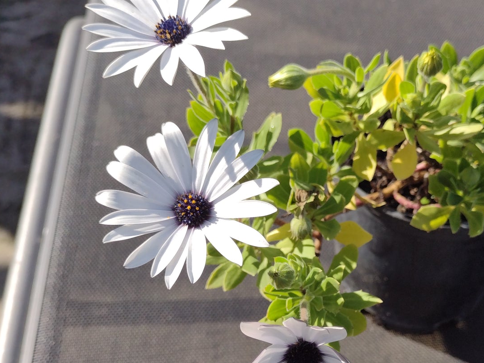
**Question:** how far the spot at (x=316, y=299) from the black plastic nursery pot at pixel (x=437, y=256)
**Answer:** about 11.5 cm

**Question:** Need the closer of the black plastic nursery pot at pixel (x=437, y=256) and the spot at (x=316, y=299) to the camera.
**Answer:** the spot at (x=316, y=299)

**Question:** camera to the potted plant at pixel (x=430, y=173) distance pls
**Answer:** about 49.9 cm

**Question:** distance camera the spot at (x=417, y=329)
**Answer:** about 58.7 cm

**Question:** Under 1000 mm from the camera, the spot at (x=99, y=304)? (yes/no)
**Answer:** yes

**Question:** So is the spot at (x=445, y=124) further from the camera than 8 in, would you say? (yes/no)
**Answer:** yes

